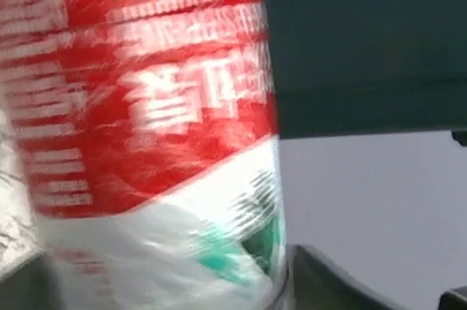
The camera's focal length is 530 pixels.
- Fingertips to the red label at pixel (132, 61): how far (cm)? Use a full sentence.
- The red label at pixel (132, 61) sits 6.6 centimetres from the gripper's fingertips.
